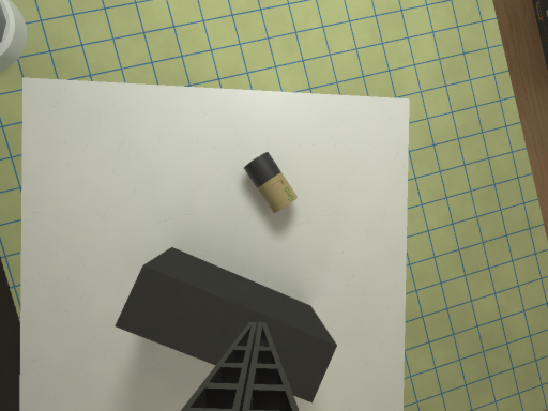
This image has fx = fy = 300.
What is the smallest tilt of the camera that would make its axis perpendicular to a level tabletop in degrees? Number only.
6

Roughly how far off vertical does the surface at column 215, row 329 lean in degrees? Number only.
90

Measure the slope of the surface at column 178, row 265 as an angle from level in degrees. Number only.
90

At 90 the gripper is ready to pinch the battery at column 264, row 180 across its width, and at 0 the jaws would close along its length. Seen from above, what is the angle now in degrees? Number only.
56

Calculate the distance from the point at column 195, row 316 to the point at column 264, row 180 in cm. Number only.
15

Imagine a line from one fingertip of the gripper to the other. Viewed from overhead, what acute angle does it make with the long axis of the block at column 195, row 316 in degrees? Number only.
24

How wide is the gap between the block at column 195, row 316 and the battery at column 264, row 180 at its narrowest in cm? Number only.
8

